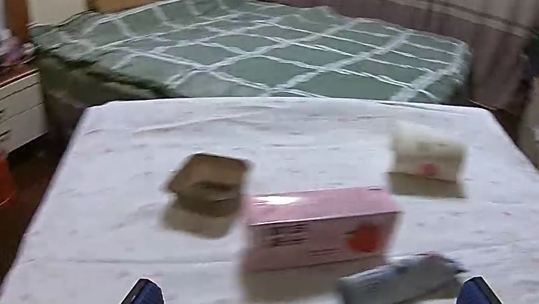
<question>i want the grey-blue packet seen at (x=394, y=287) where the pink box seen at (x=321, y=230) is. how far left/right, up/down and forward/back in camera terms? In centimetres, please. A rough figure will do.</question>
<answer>6 centimetres left / 4 centimetres up / 1 centimetre forward</answer>
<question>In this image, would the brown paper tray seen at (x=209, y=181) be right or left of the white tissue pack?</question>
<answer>left</answer>
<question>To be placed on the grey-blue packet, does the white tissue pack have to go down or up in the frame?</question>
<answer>down</answer>
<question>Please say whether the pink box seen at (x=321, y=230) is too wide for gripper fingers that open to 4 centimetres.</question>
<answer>yep</answer>
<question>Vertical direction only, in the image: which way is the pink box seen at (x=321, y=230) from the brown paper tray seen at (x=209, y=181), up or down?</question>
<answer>down</answer>
